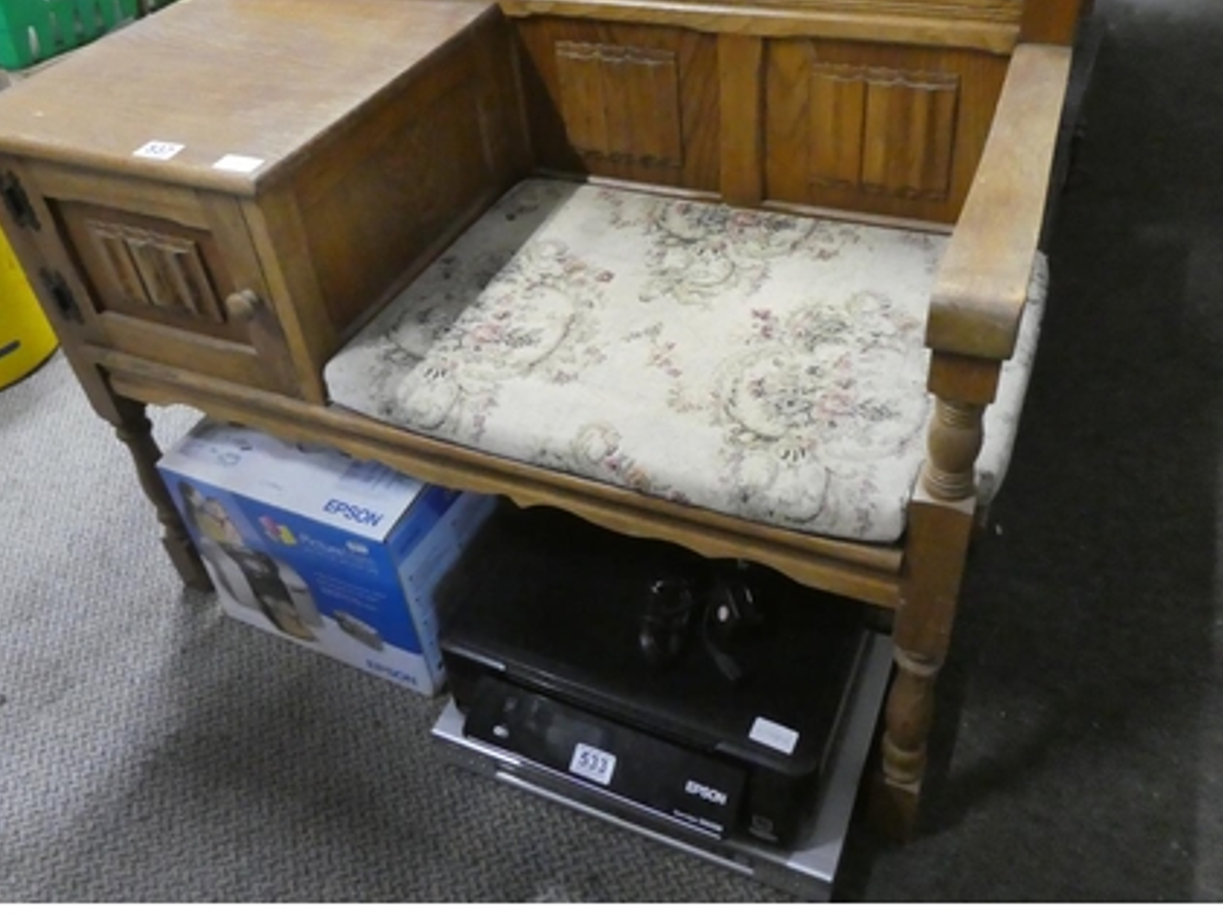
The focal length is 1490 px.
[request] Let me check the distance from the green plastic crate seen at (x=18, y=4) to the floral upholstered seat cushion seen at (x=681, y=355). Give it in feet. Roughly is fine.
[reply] ~4 ft
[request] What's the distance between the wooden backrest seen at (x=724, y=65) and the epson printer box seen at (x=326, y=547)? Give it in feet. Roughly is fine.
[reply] ~2 ft
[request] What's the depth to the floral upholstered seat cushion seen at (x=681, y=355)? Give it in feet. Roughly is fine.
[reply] ~4 ft
